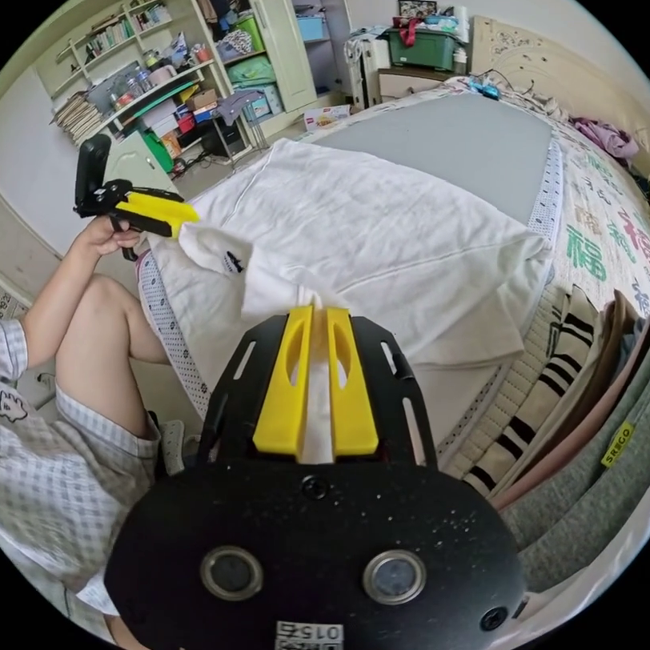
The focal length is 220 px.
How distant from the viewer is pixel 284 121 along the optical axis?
221.7 cm

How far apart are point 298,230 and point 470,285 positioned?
0.274 meters

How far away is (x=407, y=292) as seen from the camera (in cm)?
27.4

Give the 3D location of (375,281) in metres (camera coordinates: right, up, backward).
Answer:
(0.067, 0.057, -0.288)

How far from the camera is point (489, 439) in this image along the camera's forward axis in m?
0.225

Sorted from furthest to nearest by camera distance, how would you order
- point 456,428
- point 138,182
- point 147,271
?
point 138,182 > point 147,271 > point 456,428

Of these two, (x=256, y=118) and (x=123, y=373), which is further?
(x=256, y=118)

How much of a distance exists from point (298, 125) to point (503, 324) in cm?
334.8

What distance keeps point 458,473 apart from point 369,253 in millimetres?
313

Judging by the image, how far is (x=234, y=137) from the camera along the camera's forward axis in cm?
192.1

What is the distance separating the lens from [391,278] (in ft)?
0.934

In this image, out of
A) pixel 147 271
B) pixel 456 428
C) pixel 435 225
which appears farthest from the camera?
pixel 147 271

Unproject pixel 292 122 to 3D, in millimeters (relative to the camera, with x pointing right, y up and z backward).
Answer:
(-426, 2732, -2288)

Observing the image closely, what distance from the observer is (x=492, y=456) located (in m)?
0.208

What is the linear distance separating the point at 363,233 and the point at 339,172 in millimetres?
188

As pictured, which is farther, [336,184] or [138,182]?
[138,182]

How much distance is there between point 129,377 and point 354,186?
2.453 ft

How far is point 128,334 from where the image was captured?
20.75 inches

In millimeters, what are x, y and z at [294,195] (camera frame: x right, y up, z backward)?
(-57, 249, -392)

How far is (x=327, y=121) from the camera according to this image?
6.259 ft

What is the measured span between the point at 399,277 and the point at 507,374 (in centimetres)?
20.4

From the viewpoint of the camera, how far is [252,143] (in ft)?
7.016

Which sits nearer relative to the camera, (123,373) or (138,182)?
(123,373)
